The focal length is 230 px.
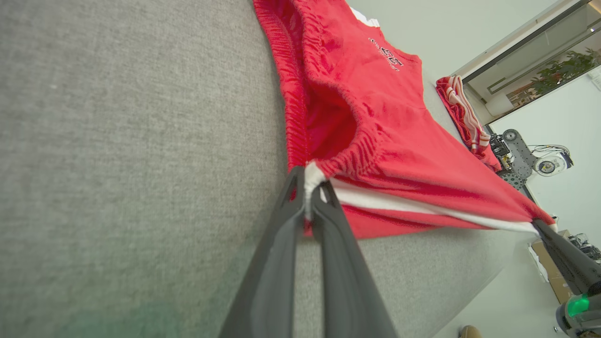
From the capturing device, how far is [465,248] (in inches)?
9.84

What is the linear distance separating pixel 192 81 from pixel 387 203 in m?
0.14

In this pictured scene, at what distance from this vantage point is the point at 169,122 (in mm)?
99

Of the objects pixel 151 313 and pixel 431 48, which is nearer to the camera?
pixel 151 313

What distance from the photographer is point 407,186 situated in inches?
6.35

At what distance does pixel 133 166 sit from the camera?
3.34 inches

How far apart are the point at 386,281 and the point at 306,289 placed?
69 millimetres

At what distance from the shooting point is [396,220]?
0.17m

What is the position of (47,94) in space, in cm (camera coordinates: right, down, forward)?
(-9.0, -2.3, 7.6)

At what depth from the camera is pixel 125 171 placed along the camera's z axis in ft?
0.27

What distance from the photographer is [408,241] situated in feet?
0.59

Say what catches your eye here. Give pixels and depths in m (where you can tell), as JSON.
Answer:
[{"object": "cardboard box", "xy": [551, 282]}, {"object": "white wall", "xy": [573, 118]}, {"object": "pale floor", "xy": [493, 305]}, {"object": "glazed panel", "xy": [530, 57], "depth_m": 3.202}]

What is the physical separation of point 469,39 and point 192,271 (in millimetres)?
1217

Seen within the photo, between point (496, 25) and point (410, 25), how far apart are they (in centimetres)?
39.2

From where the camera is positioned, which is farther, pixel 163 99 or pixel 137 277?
pixel 163 99

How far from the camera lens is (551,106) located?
2.75m

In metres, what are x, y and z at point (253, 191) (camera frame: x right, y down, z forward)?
(-0.023, 0.015, 0.112)

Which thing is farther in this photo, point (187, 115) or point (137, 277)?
point (187, 115)
